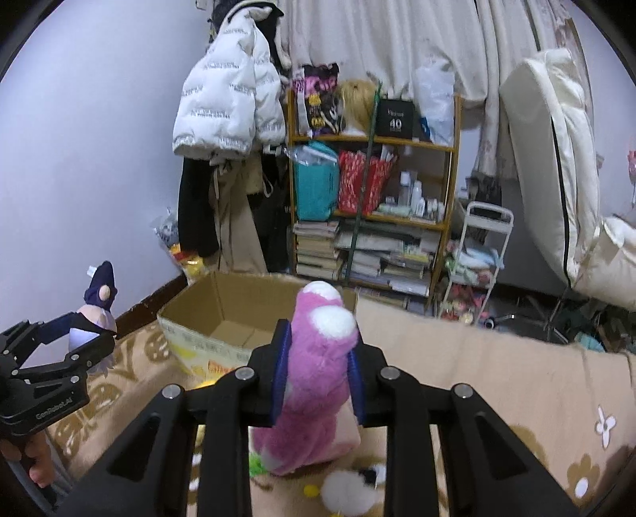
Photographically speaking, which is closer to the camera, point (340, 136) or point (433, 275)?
point (340, 136)

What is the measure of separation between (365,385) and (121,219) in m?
1.220

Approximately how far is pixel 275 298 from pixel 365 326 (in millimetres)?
176

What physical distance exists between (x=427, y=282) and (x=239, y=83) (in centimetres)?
113.2

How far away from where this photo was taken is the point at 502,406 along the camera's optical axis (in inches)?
9.72

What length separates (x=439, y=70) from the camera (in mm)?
656

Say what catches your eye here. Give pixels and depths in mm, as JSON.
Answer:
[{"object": "box", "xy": [239, 318], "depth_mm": 424}, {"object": "wooden shelf", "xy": [424, 224], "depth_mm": 924}, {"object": "pink plush bear", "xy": [318, 378], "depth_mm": 90}, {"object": "white rack", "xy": [477, 271], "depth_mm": 779}]

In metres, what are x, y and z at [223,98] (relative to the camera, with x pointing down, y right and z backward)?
(-0.547, -0.311, -0.633)

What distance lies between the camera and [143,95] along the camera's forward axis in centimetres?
72.2

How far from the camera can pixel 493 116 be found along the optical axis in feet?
2.322

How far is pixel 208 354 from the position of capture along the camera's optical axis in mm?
267

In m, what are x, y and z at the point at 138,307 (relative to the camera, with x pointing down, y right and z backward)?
(0.223, -0.918, -0.998)

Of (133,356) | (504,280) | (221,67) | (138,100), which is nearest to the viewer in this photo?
(133,356)

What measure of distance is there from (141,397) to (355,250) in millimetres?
980

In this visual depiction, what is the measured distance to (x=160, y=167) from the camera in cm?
96.1

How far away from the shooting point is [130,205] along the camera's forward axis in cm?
86.9

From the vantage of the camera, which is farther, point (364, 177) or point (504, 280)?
point (504, 280)

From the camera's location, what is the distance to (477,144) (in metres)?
0.890
